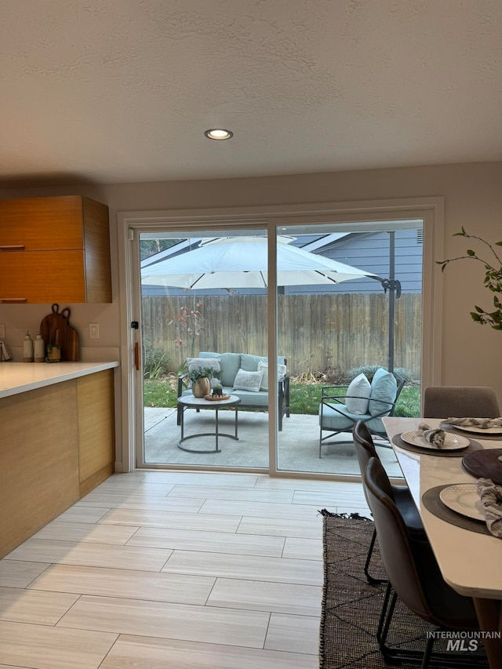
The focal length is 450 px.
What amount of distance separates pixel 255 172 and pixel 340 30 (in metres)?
1.74

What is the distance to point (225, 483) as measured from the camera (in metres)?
3.47

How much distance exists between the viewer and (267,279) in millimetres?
3582

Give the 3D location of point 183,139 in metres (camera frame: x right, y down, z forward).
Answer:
(-0.40, -1.15, 2.64)

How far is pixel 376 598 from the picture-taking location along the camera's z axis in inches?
82.4

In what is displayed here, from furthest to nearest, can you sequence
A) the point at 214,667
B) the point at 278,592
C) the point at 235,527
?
the point at 235,527, the point at 278,592, the point at 214,667

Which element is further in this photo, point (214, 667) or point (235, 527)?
point (235, 527)

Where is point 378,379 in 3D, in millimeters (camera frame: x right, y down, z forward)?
(987, 352, 3465)

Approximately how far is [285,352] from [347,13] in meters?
2.44

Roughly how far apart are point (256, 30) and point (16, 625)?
2602 mm

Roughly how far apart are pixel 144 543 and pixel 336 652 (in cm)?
127

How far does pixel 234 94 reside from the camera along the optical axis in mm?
2098

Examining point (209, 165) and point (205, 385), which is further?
point (205, 385)

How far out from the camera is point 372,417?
3463 mm

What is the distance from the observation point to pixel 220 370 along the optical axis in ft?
12.3

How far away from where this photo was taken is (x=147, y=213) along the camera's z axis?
11.7ft

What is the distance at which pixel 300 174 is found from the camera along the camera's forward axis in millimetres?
3377

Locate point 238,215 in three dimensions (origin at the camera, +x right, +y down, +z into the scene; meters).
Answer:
(-0.10, -0.93, 3.49)

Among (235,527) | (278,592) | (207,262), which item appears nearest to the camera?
(278,592)

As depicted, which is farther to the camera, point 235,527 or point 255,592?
point 235,527

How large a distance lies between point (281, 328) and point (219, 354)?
0.57m

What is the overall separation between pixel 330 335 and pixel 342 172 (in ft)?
4.01

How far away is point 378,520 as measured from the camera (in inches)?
55.2
